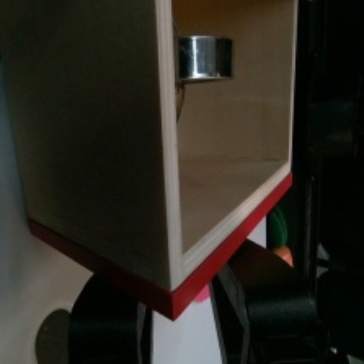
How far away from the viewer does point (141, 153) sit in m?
0.062

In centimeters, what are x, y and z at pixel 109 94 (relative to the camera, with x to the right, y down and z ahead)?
(-1.9, -1.7, 6.6)

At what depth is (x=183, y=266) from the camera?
68 mm

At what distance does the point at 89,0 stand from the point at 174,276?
5.7 centimetres

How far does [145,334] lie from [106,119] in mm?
71

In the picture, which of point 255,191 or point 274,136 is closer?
point 255,191

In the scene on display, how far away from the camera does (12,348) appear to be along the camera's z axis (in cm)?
12.5

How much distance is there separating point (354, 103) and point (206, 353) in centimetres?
36.8

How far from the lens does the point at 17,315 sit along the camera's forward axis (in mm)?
125

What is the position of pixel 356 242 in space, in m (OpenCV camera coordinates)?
(0.424, 0.110, 0.625)

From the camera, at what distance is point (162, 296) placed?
2.62 inches

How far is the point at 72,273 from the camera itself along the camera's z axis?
0.148 metres

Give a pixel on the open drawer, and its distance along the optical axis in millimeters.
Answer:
(233,144), 142 millimeters

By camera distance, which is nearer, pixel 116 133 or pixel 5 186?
pixel 116 133

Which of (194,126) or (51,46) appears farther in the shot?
(194,126)

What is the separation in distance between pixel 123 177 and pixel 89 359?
0.127 ft

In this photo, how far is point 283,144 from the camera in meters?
0.127

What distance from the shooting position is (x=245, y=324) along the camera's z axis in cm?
7.5
